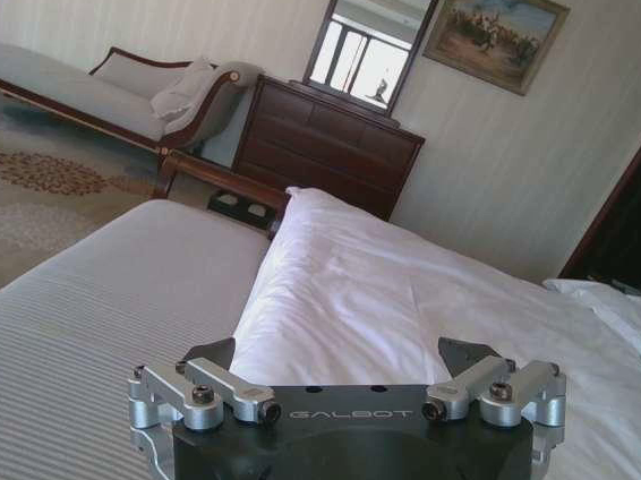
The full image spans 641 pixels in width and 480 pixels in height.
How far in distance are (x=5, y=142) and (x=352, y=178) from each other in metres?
2.145

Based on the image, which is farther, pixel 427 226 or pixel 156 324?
pixel 427 226

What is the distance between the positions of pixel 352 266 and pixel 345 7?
2634 millimetres

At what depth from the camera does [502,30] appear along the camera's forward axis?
313.6 centimetres

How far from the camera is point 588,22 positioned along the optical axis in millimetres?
3098

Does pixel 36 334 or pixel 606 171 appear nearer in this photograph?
pixel 36 334

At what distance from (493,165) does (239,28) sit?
2.159m

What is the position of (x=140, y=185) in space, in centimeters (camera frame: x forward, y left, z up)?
(275.1, 111.2, 34.0)

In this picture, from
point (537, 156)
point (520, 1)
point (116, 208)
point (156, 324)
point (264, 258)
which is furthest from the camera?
point (537, 156)

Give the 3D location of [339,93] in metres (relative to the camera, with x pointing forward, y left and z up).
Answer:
(3.305, -0.139, 1.080)

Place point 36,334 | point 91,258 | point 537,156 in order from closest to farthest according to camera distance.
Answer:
point 36,334 < point 91,258 < point 537,156

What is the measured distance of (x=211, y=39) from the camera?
3.292 meters

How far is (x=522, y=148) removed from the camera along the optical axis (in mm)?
3393

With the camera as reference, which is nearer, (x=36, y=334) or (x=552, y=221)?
(x=36, y=334)

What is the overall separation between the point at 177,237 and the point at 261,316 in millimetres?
576

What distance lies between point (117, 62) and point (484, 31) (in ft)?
8.734

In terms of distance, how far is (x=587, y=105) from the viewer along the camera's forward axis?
327.0cm

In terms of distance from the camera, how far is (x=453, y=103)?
3.325 m

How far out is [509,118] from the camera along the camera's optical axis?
333.2cm

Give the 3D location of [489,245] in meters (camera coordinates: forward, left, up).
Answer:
(3.640, -1.376, -0.043)

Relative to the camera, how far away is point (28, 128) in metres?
2.934

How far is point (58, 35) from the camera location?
334.8cm

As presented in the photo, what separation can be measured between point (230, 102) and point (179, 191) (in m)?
0.705
